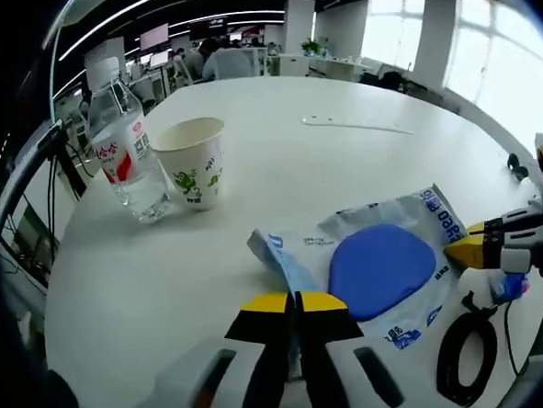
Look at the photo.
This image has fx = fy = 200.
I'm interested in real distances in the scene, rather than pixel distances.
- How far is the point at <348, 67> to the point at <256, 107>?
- 3.056 meters
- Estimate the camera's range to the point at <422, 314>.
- 0.106 meters
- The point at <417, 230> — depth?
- 0.158 meters
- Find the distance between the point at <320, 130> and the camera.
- 0.338 meters
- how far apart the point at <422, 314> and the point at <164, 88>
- 3.818 meters
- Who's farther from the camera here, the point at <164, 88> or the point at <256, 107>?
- the point at <164, 88>
